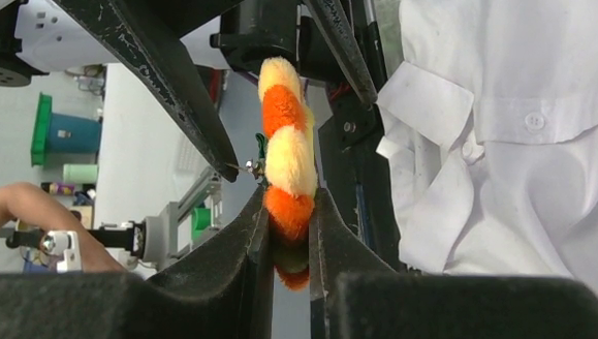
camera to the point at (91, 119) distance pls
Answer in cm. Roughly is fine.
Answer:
It's about 273 centimeters away.
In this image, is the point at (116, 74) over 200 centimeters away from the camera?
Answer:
yep
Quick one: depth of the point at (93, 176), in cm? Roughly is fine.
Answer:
Approximately 262 centimeters.
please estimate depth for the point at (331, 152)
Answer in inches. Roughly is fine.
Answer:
Close to 20 inches.
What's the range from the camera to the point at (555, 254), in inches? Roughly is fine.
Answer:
The camera is 9 inches from the point at (555, 254).
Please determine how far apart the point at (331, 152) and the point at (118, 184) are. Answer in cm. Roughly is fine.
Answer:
My estimate is 231 centimeters.
